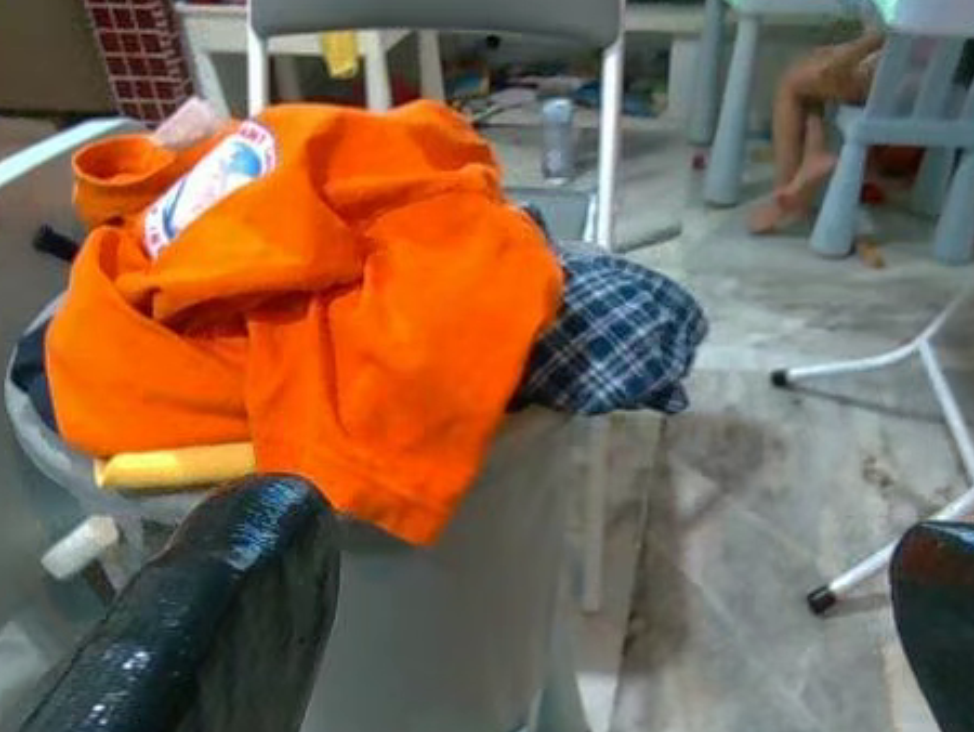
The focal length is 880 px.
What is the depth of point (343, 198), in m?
0.376
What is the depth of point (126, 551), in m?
0.417
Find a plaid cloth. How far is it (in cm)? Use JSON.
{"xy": [626, 334], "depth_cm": 42.8}
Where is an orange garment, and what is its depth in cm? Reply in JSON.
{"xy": [343, 319], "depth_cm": 37.3}
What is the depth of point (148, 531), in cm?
40.2
